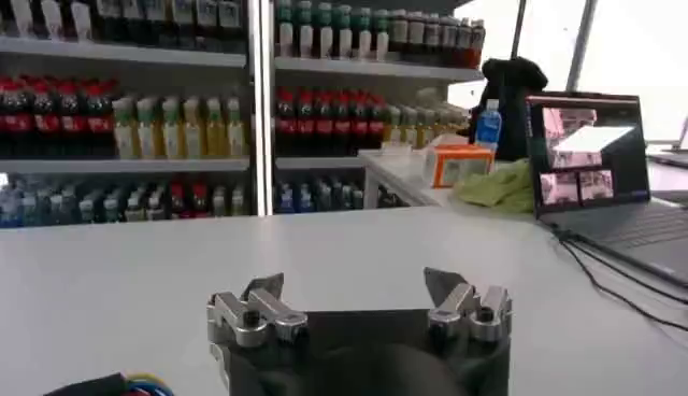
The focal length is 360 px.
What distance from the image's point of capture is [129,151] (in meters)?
1.199

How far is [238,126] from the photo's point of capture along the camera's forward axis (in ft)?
4.176

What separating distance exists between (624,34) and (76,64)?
306.2 centimetres

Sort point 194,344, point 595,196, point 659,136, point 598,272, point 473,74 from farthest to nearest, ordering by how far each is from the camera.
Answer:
1. point 659,136
2. point 473,74
3. point 595,196
4. point 598,272
5. point 194,344

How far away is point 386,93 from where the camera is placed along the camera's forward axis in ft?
5.654

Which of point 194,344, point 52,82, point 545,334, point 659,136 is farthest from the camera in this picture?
point 659,136

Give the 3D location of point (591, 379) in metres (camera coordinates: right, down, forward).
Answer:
(0.211, 0.151, 0.305)

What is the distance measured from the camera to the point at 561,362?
323mm

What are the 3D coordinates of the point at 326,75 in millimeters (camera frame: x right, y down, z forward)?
(-99, -577, 1596)

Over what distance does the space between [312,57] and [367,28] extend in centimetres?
23.5

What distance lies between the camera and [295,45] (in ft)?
4.275

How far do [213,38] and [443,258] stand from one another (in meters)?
1.142

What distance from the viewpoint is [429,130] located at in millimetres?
1477

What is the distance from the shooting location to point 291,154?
1.343 m

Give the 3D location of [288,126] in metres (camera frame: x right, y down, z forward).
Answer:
(-0.220, -0.288, 1.314)

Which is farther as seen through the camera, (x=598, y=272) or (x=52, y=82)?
(x=52, y=82)

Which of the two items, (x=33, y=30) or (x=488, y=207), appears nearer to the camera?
(x=488, y=207)

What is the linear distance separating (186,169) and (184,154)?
0.201 feet

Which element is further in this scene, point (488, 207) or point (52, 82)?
point (52, 82)

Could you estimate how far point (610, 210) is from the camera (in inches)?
28.01

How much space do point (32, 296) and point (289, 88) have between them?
4.351ft

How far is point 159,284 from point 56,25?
1.135 m

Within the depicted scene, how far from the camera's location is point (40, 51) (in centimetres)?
105.6
